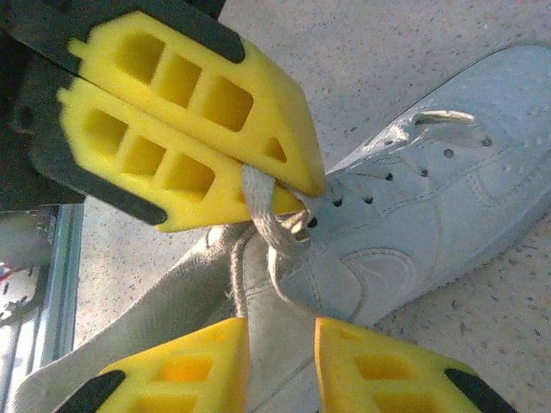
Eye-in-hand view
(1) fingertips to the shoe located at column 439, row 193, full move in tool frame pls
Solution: 6.2 cm right; 2.0 cm up; 5.3 cm forward
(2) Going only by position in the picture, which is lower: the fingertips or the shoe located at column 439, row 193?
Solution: the fingertips
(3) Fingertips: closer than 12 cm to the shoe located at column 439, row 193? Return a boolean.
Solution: true
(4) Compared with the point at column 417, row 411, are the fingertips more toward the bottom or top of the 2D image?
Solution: top
